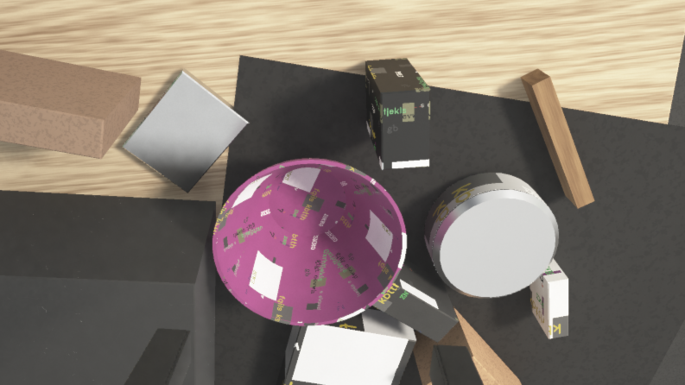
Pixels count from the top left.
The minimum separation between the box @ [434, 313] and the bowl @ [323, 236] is 1.0 centimeters.
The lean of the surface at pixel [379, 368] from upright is 90 deg.
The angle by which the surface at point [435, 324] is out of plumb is 90 deg.
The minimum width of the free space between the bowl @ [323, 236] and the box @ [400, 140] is 0.9 centimeters.
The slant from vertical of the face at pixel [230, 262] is 21 deg.
